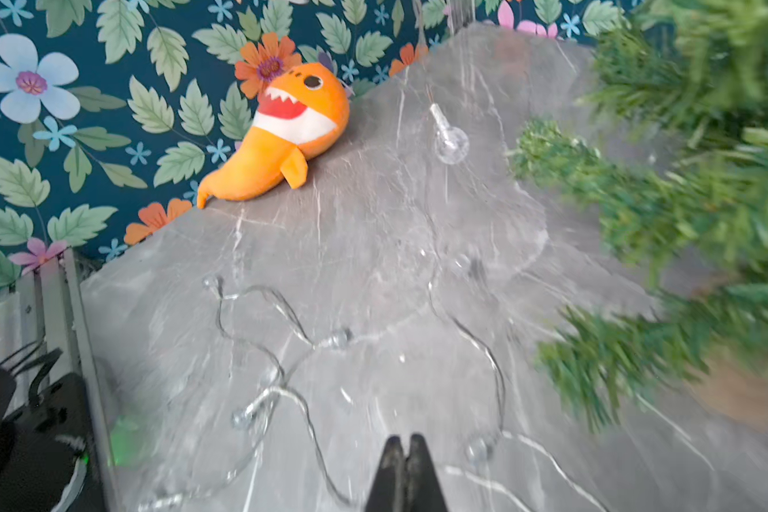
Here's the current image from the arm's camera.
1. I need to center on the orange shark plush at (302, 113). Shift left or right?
Left.
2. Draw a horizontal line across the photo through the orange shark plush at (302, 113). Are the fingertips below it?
Yes.
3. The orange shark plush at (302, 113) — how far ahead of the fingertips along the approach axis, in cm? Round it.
41 cm.
